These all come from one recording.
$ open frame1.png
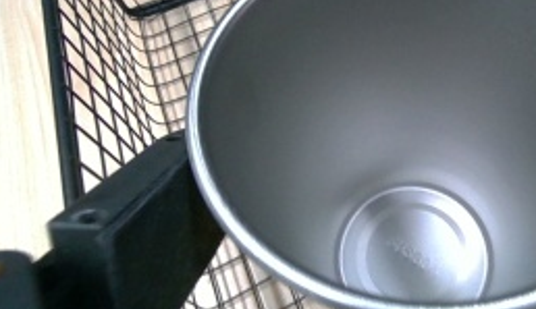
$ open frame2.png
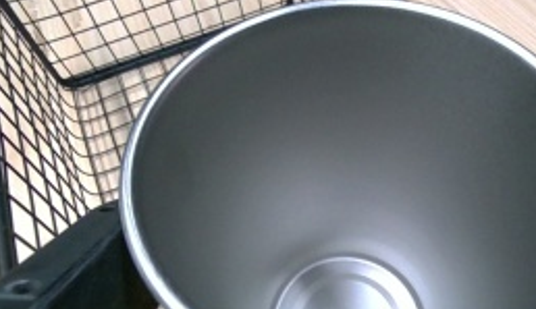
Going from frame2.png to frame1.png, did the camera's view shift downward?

yes

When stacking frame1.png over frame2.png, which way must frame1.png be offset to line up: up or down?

down

